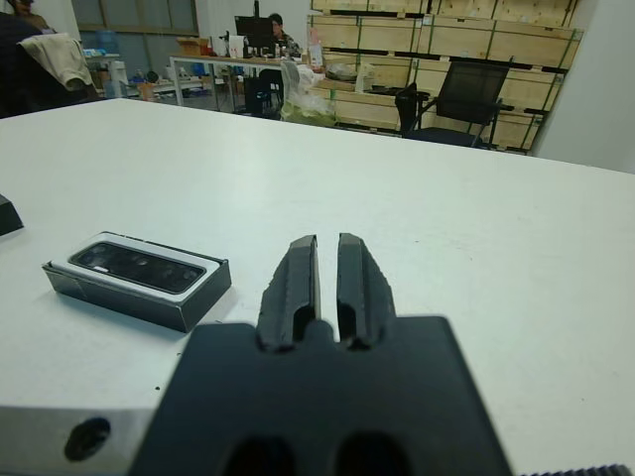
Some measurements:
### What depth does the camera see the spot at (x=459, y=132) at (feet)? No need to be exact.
~7 feet

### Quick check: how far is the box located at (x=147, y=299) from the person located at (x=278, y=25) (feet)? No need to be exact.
~14 feet

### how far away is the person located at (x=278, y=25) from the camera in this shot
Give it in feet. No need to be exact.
~11 feet

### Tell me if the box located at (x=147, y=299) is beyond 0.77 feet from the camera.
No

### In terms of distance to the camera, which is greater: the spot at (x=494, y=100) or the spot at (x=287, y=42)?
The spot at (x=287, y=42)

